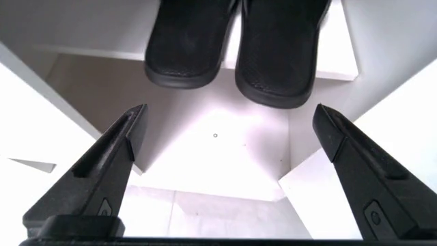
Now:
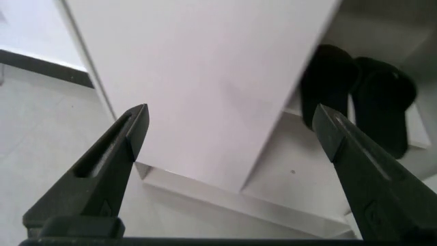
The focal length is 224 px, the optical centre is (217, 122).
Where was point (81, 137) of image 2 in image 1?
out of view
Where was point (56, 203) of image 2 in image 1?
on the gripper
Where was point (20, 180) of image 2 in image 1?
out of view
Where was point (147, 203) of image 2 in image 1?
hidden
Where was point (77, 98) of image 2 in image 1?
out of view
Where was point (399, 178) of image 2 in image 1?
on the gripper
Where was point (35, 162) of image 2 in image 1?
out of view
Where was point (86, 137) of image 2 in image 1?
out of view
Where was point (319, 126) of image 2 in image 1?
on the gripper
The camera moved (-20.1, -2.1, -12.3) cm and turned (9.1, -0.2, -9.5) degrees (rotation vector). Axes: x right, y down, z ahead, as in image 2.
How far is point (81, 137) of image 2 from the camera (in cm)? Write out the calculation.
In image 1: out of view, so can't triangulate
Estimated depth ≈ 73.1 cm
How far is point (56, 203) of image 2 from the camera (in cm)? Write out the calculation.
In image 1: it moves with the camera, so can't triangulate
Estimated depth ≈ 6.6 cm
